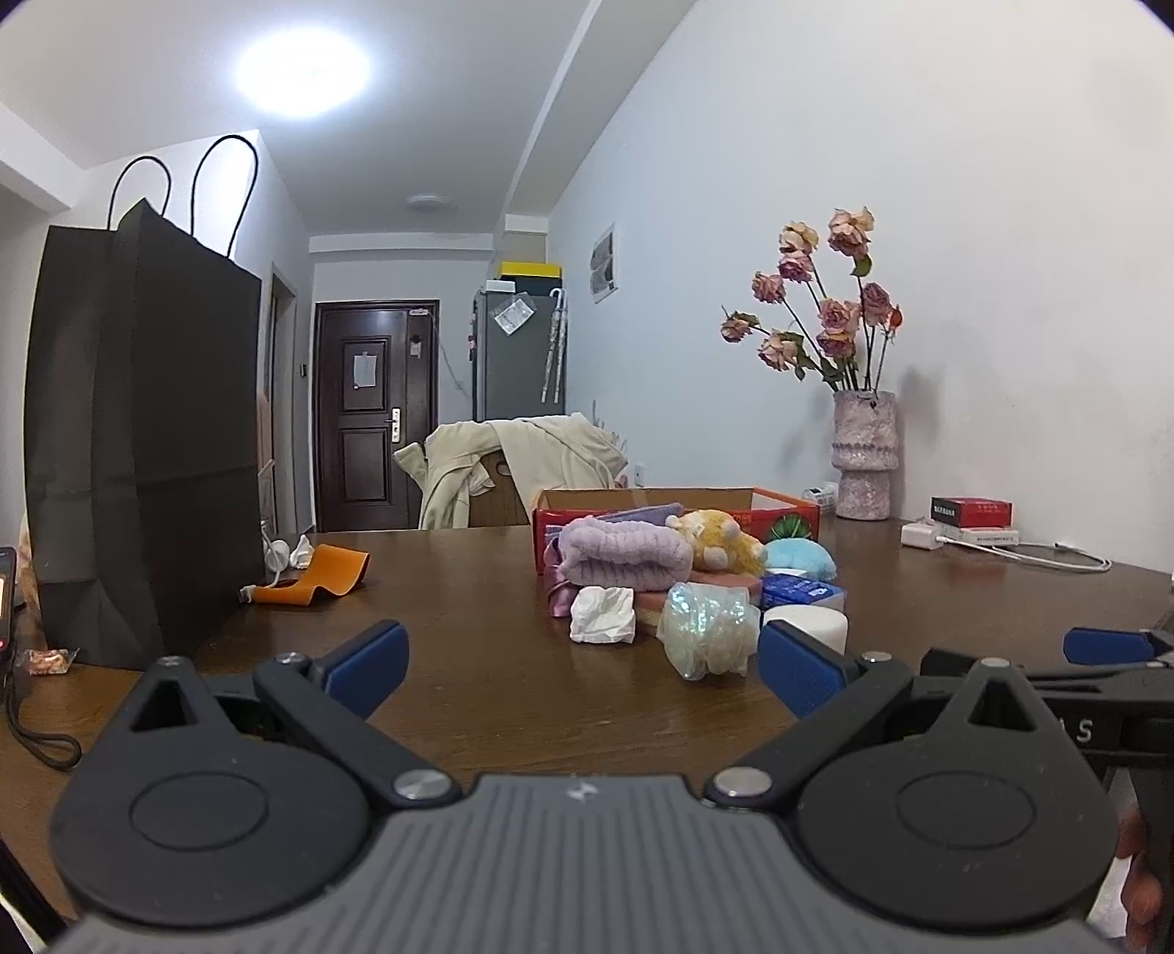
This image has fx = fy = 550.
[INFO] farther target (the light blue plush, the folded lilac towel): The light blue plush
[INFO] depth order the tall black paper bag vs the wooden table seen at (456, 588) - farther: The wooden table
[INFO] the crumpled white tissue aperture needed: 47 mm
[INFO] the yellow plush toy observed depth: 456 mm
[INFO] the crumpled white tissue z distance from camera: 389 mm
